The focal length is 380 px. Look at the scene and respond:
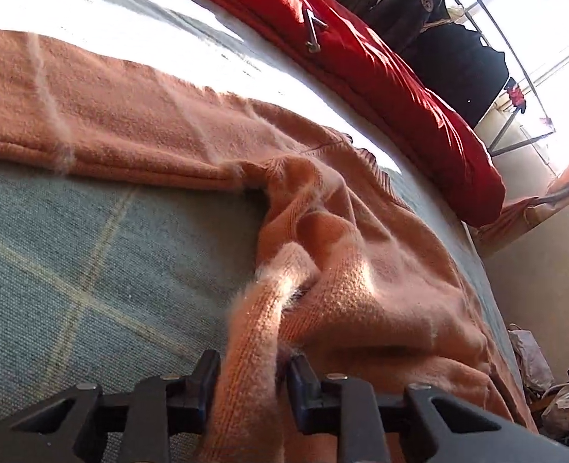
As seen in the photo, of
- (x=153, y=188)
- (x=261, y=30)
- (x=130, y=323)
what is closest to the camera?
(x=130, y=323)

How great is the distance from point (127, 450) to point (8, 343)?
0.085 m

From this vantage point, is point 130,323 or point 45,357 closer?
point 45,357

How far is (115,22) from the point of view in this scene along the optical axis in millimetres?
310

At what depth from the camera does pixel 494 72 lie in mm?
1660

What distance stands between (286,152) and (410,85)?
632mm

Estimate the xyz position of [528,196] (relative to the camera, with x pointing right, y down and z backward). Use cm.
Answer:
(150.6, -25.2, -202.7)

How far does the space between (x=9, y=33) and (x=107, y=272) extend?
187mm

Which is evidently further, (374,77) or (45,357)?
(374,77)

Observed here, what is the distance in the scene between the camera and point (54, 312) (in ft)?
0.429

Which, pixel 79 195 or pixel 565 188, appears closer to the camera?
pixel 79 195

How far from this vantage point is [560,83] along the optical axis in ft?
7.073

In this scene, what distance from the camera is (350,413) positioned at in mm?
78

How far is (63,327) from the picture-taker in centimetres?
13.1

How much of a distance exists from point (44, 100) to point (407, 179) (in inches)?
26.64

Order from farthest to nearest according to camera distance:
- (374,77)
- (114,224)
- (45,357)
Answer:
(374,77)
(114,224)
(45,357)

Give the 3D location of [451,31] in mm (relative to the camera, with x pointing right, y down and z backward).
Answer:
(1021, -1224, -1949)

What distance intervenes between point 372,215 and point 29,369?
34.1 cm

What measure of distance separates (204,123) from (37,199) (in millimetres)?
149

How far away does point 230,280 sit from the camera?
0.714ft

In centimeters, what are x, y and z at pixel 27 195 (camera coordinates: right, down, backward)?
(-11.8, -2.0, -14.9)

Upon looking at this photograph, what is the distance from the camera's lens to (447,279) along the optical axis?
47.4cm

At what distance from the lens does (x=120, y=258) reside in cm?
17.1
